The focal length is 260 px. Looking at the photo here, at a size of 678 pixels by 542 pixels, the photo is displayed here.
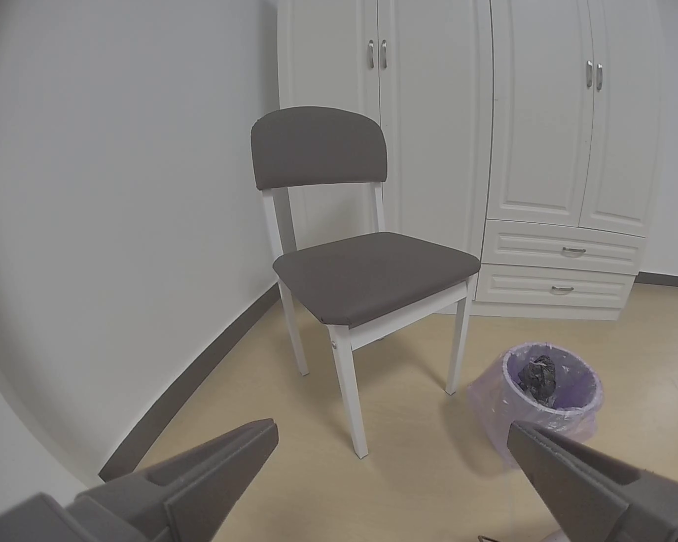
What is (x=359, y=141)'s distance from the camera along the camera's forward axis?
0.692 meters

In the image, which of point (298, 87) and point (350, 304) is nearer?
point (350, 304)

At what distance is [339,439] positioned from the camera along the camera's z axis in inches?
23.54

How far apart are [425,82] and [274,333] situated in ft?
3.779

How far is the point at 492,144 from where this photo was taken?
0.760m

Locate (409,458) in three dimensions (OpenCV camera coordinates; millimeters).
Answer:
(157, 460, 510)

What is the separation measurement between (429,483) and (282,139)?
0.886 meters

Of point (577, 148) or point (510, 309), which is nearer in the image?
point (577, 148)

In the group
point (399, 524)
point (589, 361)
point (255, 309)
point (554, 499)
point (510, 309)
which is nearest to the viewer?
point (554, 499)

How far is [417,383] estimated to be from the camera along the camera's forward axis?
738 millimetres

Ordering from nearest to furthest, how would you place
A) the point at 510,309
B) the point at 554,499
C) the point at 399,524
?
the point at 554,499
the point at 399,524
the point at 510,309

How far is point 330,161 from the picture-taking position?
668 mm

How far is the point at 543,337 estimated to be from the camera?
816 mm

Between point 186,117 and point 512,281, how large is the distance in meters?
1.386

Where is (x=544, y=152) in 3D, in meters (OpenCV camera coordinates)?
(0.710, -0.455, 0.699)

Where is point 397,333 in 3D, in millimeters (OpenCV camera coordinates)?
(236, 254, 1004)

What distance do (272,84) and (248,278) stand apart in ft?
3.342

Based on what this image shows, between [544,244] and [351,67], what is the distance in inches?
39.16

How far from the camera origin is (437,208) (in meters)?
0.915

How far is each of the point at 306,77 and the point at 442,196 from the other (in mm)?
692

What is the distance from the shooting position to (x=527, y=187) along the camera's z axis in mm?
767

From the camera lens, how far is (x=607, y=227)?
26.80 inches

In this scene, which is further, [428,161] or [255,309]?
[255,309]
